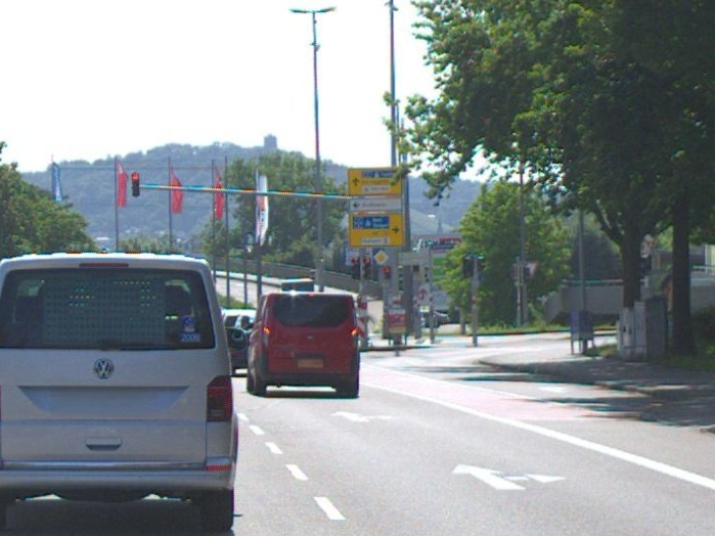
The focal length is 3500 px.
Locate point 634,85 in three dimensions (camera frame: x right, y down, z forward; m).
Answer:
(5.42, -3.54, 69.10)

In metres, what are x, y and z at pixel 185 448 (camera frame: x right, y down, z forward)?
(-1.15, 1.19, 23.28)

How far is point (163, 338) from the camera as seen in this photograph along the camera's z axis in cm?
2338

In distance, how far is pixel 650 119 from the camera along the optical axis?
68340 mm

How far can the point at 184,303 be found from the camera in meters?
23.5

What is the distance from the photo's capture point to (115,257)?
2342 cm

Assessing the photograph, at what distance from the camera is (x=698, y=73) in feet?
200

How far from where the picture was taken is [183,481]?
23.2 m

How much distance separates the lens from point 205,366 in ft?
76.6

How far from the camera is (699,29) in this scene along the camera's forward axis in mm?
61824

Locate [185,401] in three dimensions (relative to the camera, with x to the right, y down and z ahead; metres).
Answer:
(-1.14, 0.88, 23.32)

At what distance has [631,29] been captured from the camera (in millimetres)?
60575
